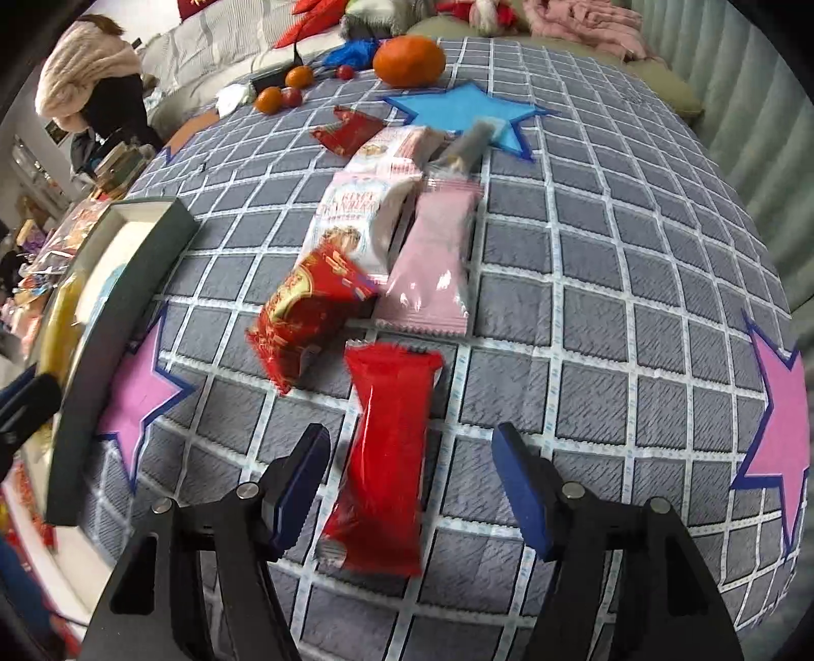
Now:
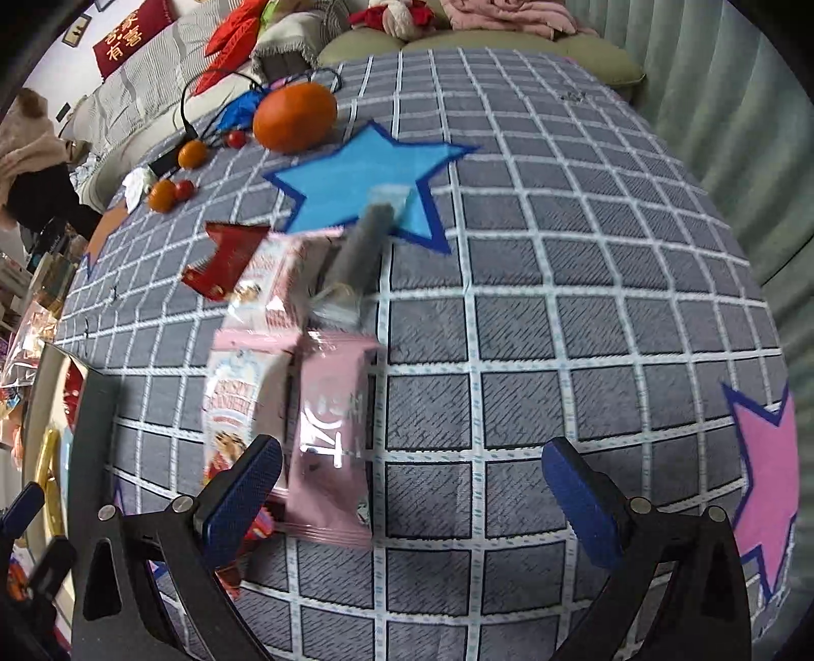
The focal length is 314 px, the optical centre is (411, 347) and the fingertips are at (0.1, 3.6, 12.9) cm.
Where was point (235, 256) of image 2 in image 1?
[359, 132]
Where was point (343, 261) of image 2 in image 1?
[457, 144]
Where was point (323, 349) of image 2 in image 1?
[439, 188]
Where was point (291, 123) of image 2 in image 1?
[409, 62]
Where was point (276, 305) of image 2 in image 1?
[402, 158]
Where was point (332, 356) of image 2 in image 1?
[448, 193]
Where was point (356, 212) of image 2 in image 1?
[461, 128]
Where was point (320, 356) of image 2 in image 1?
[436, 193]
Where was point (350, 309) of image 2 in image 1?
[460, 174]
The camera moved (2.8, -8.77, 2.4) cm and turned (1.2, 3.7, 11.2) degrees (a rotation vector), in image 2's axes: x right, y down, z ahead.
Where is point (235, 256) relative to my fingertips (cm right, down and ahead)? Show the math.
In image 1: (359, 132)
Lens distortion: too large to triangulate
Estimated depth ≈ 16.1 cm
Right of the camera ≈ -10.5 cm
Down from the camera ≈ -5.4 cm
From the fingertips = (right, down, depth) − fingertips = (-10.5, -5.4, 16.1) − (0.1, 3.6, 12.9) = (-10.6, -9.0, 3.2) cm
Is that point where the fingertips would close? no
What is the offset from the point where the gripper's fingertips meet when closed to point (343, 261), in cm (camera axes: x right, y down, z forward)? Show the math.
In image 1: (457, 144)
Lens distortion: too large to triangulate
Estimated depth ≈ 15.5 cm
Right of the camera ≈ -3.5 cm
Down from the camera ≈ -4.4 cm
From the fingertips = (right, down, depth) − fingertips = (-3.5, -4.4, 15.5) − (0.1, 3.6, 12.9) = (-3.6, -8.0, 2.6) cm
Is that point where the fingertips would close? no
